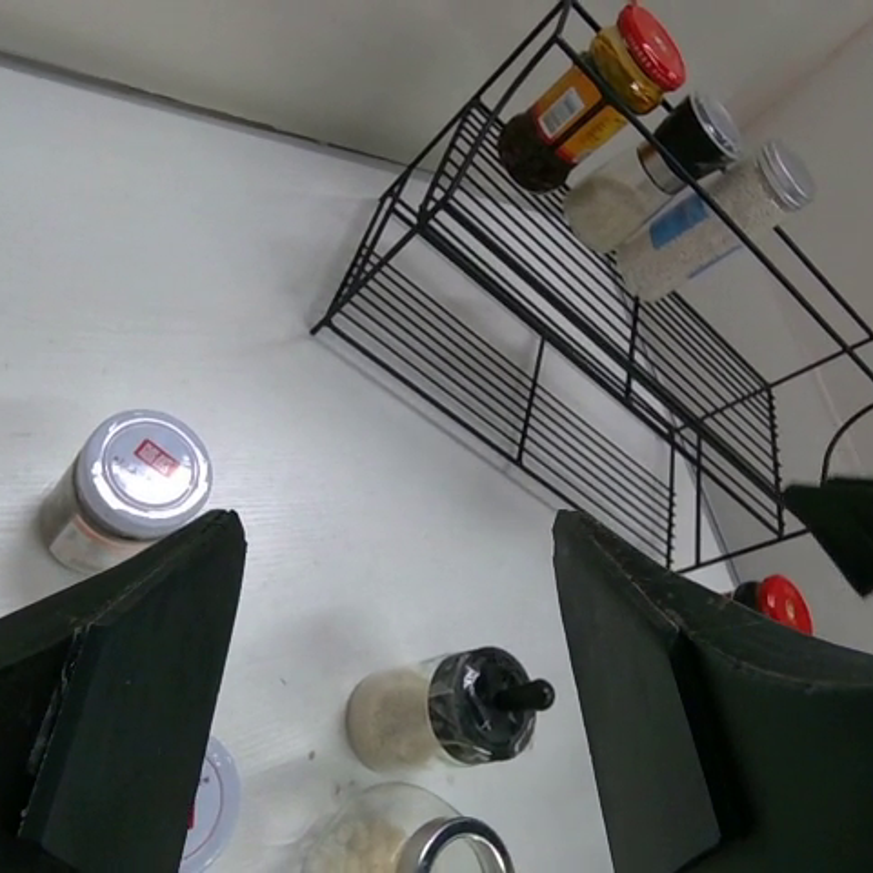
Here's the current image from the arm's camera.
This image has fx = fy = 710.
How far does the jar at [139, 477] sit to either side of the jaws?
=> 12.6 centimeters left
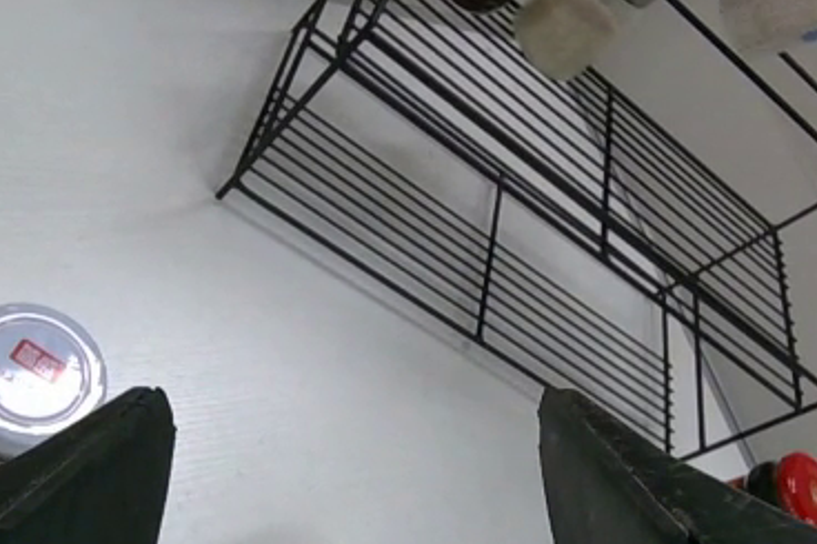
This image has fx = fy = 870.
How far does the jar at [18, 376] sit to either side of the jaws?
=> 13.5 centimeters left
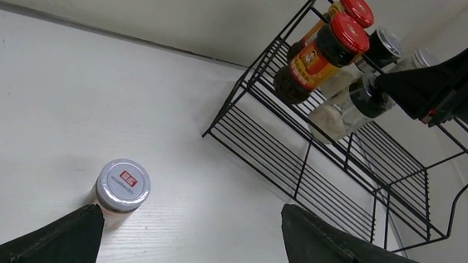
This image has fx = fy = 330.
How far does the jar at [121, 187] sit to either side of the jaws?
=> 8.7 centimeters left
